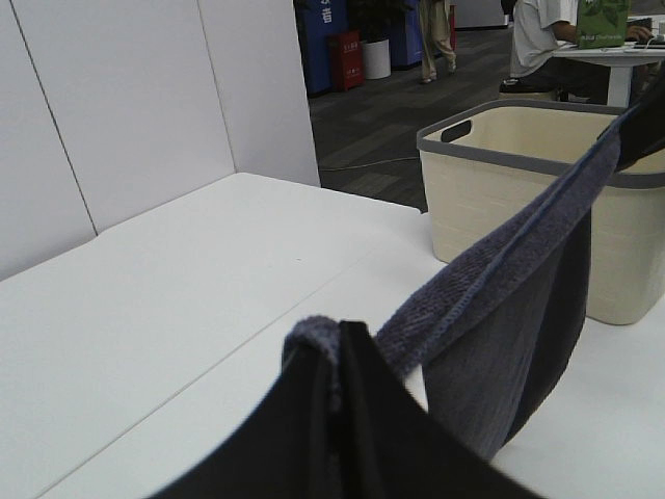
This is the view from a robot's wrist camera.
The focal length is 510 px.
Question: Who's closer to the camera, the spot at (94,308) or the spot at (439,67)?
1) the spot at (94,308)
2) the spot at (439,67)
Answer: 1

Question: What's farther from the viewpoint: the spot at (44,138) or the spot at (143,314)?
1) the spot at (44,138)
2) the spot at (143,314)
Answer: 1

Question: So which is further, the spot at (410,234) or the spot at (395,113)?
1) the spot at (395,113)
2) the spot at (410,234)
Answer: 1

